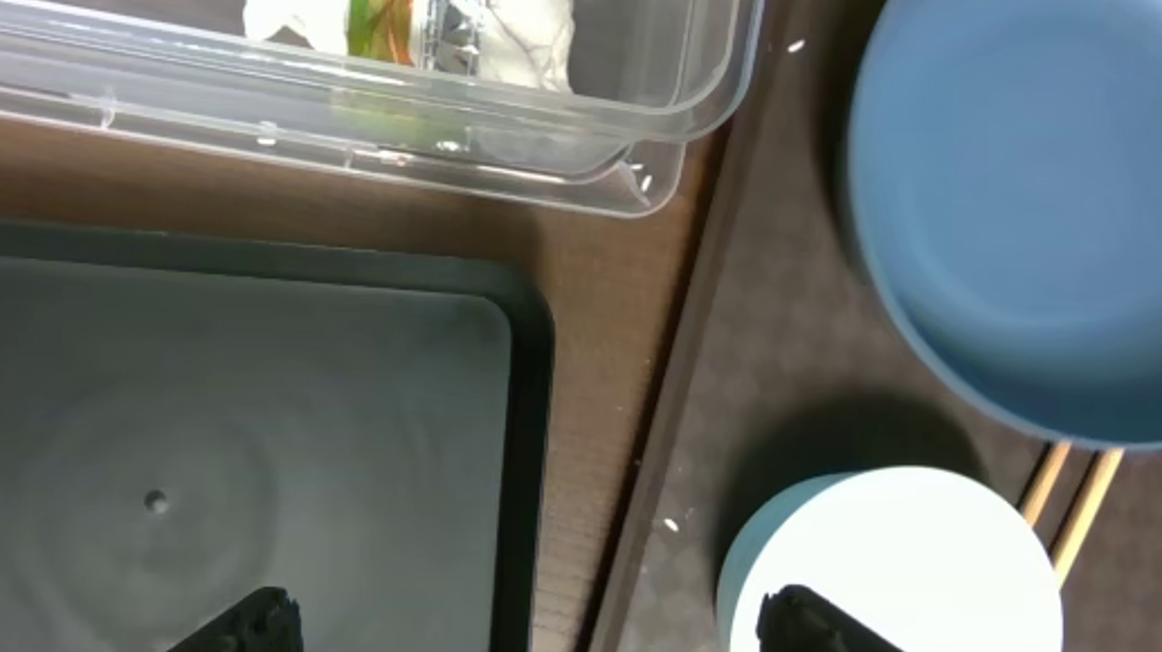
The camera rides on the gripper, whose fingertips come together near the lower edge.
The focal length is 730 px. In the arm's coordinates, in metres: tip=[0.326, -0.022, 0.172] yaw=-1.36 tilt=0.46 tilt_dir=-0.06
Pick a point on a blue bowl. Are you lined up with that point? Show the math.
Blue bowl: at (1044, 138)
Spot straight below the gripper: (461, 450)
Offset right in the image ≈ 0.234 m
Offset up in the image ≈ 0.126 m
Image right, in the arm's axes = (cos(yaw), sin(yaw)) = (cos(-1.36), sin(-1.36)) = (0.209, -0.978)
Image up, in the arm's axes = (-sin(yaw), cos(yaw)) = (0.978, 0.209)
Move = offset right * image right + offset up * image up = 0.234 * (0.209, -0.978) + 0.126 * (0.978, 0.209) = (0.172, -0.203) m
Goal = tip + move = (0.326, -0.022) + (0.172, -0.203) = (0.498, -0.225) m
Length of the move = sqrt(0.172^2 + (-0.203)^2) = 0.266 m
Lined up (within 0.02 m)? 0.266 >= 0.02, so no
